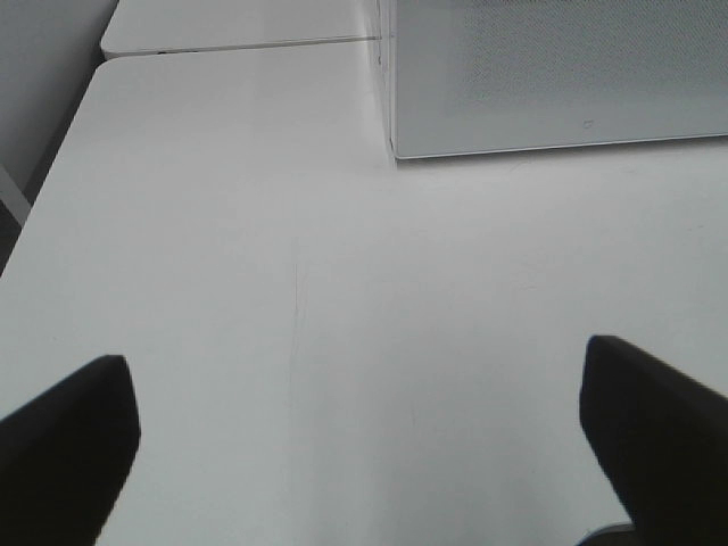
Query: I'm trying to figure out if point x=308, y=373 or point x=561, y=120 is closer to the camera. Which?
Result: Point x=308, y=373.
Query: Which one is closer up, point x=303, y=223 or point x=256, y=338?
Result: Point x=256, y=338.
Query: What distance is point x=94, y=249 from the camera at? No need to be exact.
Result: About 20 inches.
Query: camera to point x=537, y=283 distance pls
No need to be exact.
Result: About 18 inches.
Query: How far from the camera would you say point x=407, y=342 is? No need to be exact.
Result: About 17 inches.
